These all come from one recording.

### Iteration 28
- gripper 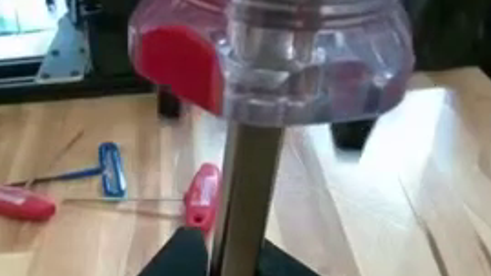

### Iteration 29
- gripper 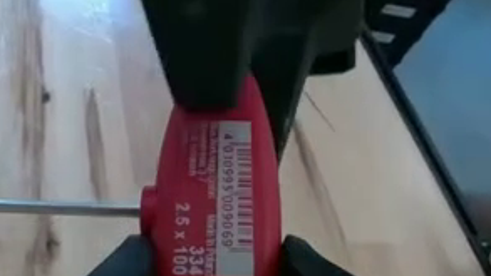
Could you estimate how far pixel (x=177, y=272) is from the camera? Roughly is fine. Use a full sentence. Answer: The camera depth at pixel (x=177, y=272) is 4 inches.
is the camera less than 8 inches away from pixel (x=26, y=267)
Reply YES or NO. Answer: NO.
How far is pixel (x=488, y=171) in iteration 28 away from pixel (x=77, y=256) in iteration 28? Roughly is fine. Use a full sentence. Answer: Taking depth into account, pixel (x=488, y=171) in iteration 28 and pixel (x=77, y=256) in iteration 28 are 13 inches apart.
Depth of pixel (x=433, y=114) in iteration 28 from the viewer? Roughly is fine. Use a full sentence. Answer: From the lens, pixel (x=433, y=114) in iteration 28 is about 22 inches away.
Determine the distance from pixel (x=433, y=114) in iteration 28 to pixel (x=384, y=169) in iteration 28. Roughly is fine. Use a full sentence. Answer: From pixel (x=433, y=114) in iteration 28 to pixel (x=384, y=169) in iteration 28 it is 4 inches.
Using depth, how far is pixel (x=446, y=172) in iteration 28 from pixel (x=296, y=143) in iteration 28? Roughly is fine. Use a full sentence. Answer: The distance from pixel (x=446, y=172) in iteration 28 to pixel (x=296, y=143) in iteration 28 is 5 inches.
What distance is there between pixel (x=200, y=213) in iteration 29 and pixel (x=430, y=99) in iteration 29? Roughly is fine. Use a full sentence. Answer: Pixel (x=200, y=213) in iteration 29 and pixel (x=430, y=99) in iteration 29 sit about 74 inches from each other.
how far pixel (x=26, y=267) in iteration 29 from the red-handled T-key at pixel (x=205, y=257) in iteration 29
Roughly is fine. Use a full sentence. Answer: The 3D distance between pixel (x=26, y=267) in iteration 29 and the red-handled T-key at pixel (x=205, y=257) in iteration 29 comes to 8 inches.
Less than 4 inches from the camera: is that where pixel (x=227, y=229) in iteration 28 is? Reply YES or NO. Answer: YES.
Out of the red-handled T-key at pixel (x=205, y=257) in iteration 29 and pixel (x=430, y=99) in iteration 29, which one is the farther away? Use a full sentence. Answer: Ranking the red-handled T-key at pixel (x=205, y=257) in iteration 29 and pixel (x=430, y=99) in iteration 29 by depth, the farther comes out as pixel (x=430, y=99) in iteration 29.
